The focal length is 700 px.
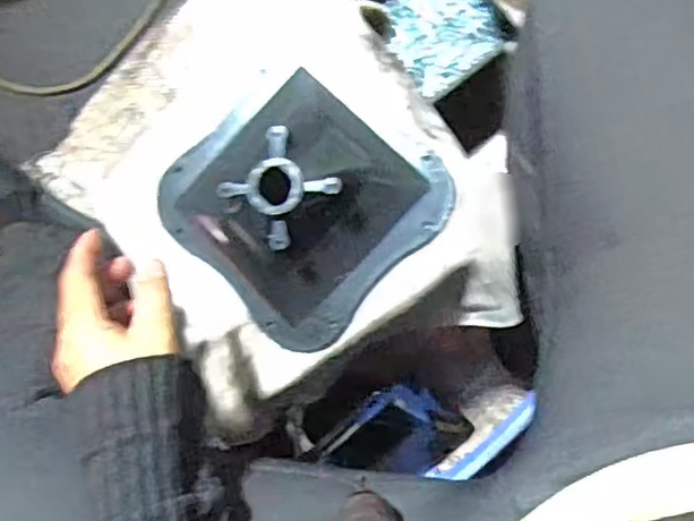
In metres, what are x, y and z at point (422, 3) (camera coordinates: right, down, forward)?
(0.076, -0.255, 0.700)

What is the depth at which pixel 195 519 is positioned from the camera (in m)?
0.374

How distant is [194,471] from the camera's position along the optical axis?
0.389m

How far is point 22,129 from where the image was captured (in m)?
0.862

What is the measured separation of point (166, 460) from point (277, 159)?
0.677 ft

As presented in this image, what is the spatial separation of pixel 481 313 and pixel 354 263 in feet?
0.394

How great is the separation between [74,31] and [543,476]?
734mm

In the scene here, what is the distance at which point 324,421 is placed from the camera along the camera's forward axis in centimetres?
72.9

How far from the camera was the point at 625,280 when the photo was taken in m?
0.399

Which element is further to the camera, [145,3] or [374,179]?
[145,3]

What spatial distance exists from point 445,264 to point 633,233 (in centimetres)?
15.8

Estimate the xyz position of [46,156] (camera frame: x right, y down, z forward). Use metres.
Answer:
(-0.361, -0.125, 0.844)

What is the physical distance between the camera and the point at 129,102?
0.832 metres

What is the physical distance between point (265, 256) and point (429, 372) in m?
0.306

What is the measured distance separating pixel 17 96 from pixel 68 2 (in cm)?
13.1

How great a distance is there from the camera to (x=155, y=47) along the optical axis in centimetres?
83.0

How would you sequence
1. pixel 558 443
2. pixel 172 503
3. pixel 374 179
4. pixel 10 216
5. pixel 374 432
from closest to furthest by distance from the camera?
pixel 172 503 < pixel 558 443 < pixel 374 179 < pixel 374 432 < pixel 10 216

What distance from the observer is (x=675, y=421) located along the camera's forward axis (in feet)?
1.258

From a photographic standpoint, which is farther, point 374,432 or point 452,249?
point 374,432

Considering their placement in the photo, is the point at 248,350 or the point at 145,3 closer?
the point at 248,350

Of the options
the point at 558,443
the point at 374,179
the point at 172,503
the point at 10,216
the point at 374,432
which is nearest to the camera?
the point at 172,503

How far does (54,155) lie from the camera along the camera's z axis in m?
0.837

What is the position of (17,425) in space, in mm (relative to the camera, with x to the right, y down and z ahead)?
(-208, 104, 443)
